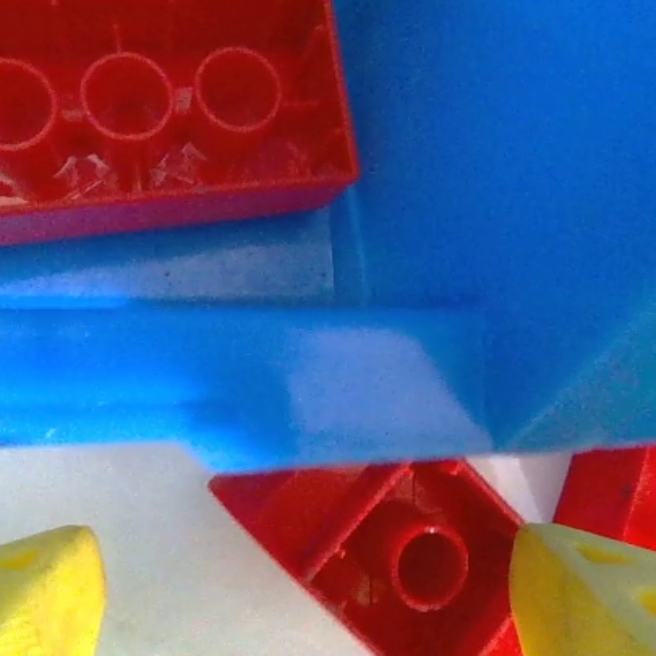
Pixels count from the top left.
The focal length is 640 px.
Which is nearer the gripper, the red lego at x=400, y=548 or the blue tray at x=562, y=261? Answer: red lego
